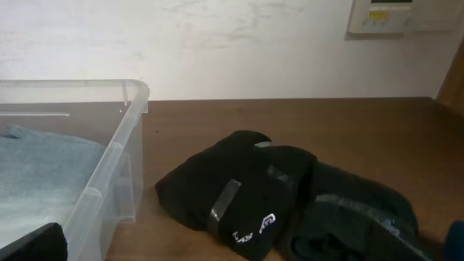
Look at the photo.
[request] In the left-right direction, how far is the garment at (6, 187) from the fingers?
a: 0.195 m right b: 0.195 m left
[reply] b
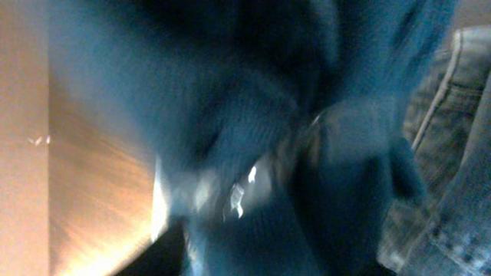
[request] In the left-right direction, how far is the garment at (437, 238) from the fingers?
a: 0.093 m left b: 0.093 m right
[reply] b
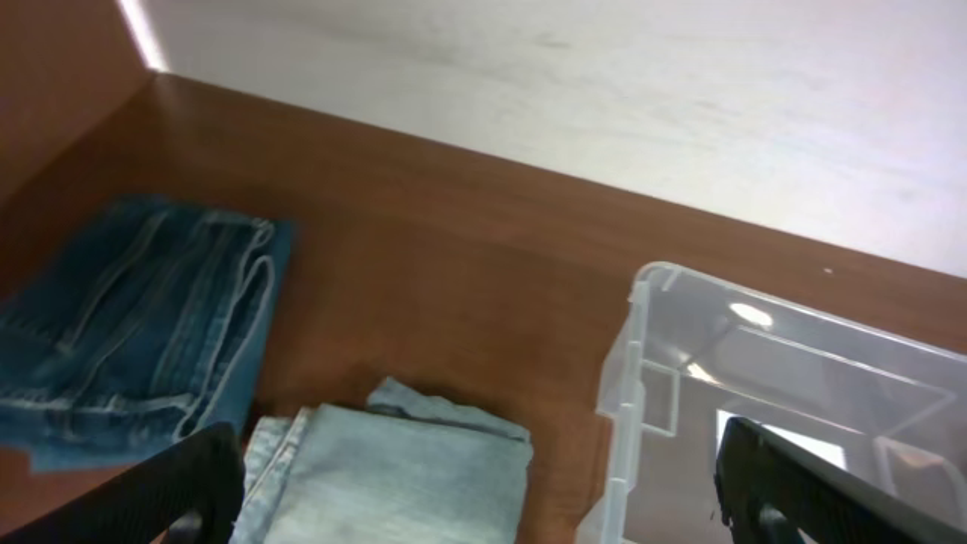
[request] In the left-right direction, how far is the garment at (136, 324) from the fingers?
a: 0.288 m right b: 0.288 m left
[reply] b
